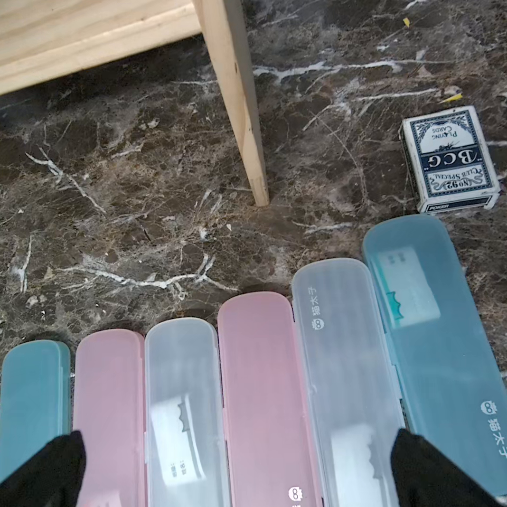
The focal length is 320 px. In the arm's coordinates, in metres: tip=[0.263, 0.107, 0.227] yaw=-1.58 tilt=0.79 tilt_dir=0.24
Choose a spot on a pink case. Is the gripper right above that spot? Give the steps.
Pink case: pixel (265, 414)
Spot straight below the gripper: (291, 396)
Gap right in the picture ~ -0.024 m
Gap up in the picture ~ -0.015 m
Picture right, in the arm's axes = (cos(yaw), sin(yaw)) = (cos(-1.58), sin(-1.58)) = (-0.009, -1.000)
Picture up, in the arm's axes = (-sin(yaw), cos(yaw)) = (1.000, -0.009)
Move = gap right * picture right + gap up * picture up = -0.024 * (-0.009, -1.000) + (-0.015) * (1.000, -0.009) = (-0.015, 0.024) m
Target = tip + move = (0.263, 0.107) + (-0.015, 0.024) = (0.248, 0.131) m
Distance to move = sqrt((-0.015)**2 + 0.024**2) = 0.028 m
Lined up (within 0.02 m)? 0.028 >= 0.02, so no
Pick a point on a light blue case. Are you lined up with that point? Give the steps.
Light blue case: pixel (455, 394)
Spot straight below the gripper: (291, 396)
Gap right in the picture ~ 0.133 m
Gap up in the picture ~ 0.004 m
Picture right, in the arm's axes = (cos(yaw), sin(yaw)) = (cos(-1.58), sin(-1.58)) = (-0.009, -1.000)
Picture up, in the arm's axes = (-sin(yaw), cos(yaw)) = (1.000, -0.009)
Move = gap right * picture right + gap up * picture up = 0.133 * (-0.009, -1.000) + 0.004 * (1.000, -0.009) = (0.003, -0.133) m
Target = tip + move = (0.263, 0.107) + (0.003, -0.133) = (0.266, -0.026) m
Distance to move = sqrt(0.003**2 + (-0.133)**2) = 0.133 m
Lined up (within 0.02 m)? 0.133 >= 0.02, so no
